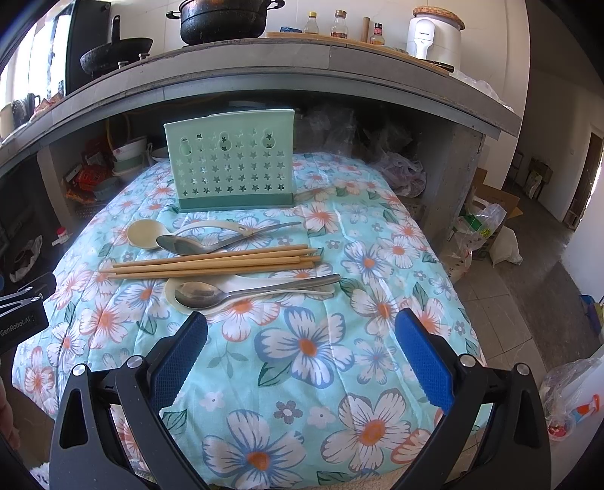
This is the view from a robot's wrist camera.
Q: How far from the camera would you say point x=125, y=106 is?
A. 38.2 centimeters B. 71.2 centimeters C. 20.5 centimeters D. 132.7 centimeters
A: A. 38.2 centimeters
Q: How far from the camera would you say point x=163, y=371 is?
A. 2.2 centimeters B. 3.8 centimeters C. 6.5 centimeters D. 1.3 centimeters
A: C. 6.5 centimeters
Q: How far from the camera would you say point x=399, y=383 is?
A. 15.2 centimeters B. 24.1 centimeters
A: A. 15.2 centimeters
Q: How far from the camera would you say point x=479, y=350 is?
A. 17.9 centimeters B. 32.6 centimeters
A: A. 17.9 centimeters
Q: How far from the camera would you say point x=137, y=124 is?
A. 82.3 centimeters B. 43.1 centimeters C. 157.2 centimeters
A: A. 82.3 centimeters
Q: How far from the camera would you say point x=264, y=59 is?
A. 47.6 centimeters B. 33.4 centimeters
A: B. 33.4 centimeters
